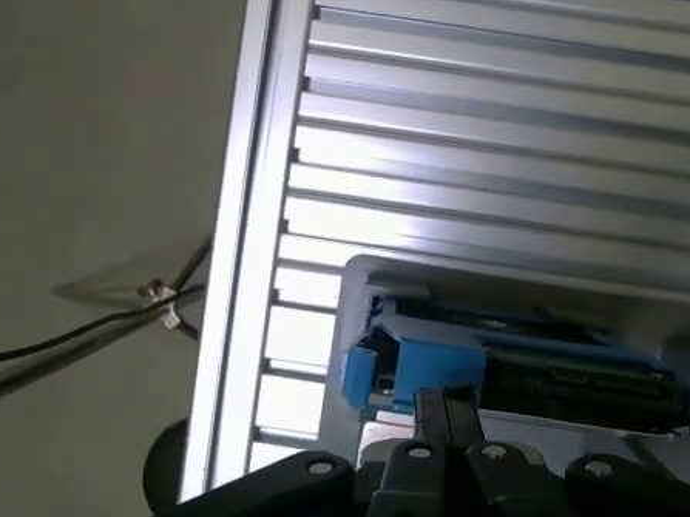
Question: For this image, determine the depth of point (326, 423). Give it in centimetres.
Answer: Estimated at 34.3 centimetres.

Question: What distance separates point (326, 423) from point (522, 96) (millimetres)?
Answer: Approximately 210 millimetres.

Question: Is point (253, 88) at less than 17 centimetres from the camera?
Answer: Nope

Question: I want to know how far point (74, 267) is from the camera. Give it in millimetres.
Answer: About 1211 millimetres from the camera.

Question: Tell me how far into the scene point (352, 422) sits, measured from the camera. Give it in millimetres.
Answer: 339 millimetres.

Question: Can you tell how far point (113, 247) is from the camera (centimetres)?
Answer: 119.9 centimetres, roughly.

